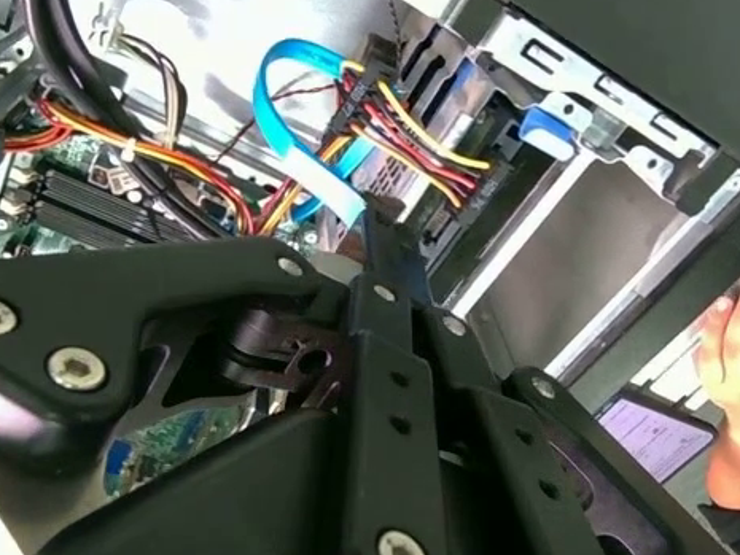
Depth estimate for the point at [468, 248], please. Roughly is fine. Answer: Somewhere near 9in.
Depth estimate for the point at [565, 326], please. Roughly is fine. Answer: Somewhere near 11in.
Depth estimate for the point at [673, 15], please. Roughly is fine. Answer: Somewhere near 7in.
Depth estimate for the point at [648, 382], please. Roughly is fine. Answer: Somewhere near 19in.
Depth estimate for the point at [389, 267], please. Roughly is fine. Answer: Somewhere near 6in.
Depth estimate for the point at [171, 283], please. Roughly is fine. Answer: Somewhere near 4in.
